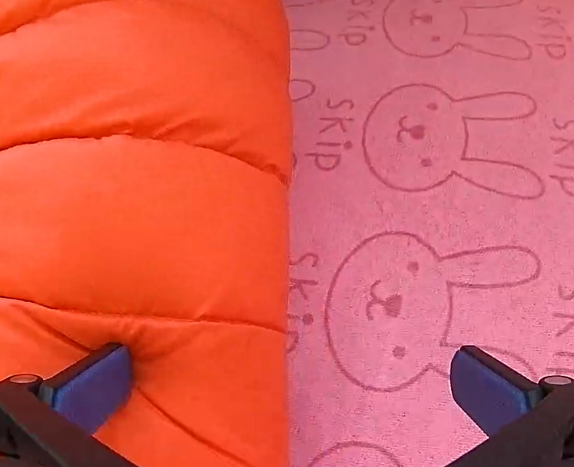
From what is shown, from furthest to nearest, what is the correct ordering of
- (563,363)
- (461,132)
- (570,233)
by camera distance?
(461,132) → (570,233) → (563,363)

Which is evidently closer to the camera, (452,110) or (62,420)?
(62,420)

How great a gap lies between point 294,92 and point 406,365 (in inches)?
6.94

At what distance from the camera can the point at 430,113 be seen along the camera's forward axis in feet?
0.874

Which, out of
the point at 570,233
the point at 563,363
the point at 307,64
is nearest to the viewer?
the point at 563,363

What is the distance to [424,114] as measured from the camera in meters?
0.267

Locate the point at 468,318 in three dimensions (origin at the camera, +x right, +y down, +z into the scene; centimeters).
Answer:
(8.1, 3.8, 21.1)

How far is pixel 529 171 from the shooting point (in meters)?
0.235

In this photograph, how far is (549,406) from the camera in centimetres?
7.6

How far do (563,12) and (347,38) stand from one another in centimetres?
15.4

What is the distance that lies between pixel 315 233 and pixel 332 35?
0.150m

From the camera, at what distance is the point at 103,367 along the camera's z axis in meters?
0.109

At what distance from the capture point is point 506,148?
0.245 m

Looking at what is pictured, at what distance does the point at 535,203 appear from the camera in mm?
227

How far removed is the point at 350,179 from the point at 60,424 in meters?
0.209

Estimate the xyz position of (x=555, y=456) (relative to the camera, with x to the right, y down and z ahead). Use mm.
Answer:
(43, 36, 65)

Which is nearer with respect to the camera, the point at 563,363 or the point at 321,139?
the point at 563,363

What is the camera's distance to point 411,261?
0.230 metres

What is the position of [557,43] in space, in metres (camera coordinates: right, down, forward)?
(0.173, -0.122, 0.267)

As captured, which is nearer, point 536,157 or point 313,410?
point 313,410

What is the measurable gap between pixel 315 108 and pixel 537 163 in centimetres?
13.2

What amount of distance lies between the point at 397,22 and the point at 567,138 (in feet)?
0.454

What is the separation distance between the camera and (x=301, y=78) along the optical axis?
0.302 metres
